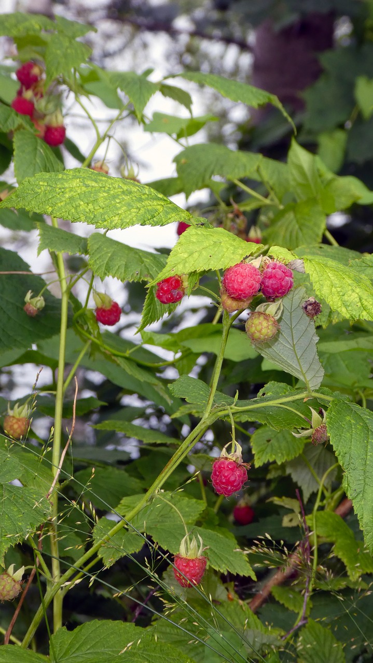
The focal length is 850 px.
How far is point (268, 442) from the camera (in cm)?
44.0
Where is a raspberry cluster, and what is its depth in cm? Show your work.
Location: (38, 104)
Edges: (21, 65), (56, 146)
Size in the image = sqrt((56 - 21)^2 + (146 - 65)^2) = 88 px
True size: about 5.2 cm
Distance from the camera = focal length * true size / size in the image = 850 * 5.2 / 88 = 50.2 cm
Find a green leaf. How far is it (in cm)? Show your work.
Location: (237, 90)
Edges: (178, 74), (291, 119)
Size in the image = sqrt((291 - 178)^2 + (119 - 74)^2) = 122 px
True size: about 7.2 cm
Distance from the camera = focal length * true size / size in the image = 850 * 7.2 / 122 = 50.2 cm
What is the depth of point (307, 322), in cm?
34.1
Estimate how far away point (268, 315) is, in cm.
32.9
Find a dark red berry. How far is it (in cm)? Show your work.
Location: (276, 280)
Edges: (271, 300), (280, 262)
Size in the image = sqrt((280 - 271)^2 + (300 - 262)^2) = 39 px
True size: about 1.4 cm
Distance from the camera = focal length * true size / size in the image = 850 * 1.4 / 39 = 30.5 cm
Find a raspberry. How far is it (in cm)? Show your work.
Location: (242, 280)
Edges: (225, 288), (259, 272)
Size in the image = sqrt((259 - 225)^2 + (288 - 272)^2) = 38 px
True size: about 1.4 cm
Distance from the camera = focal length * true size / size in the image = 850 * 1.4 / 38 = 31.3 cm
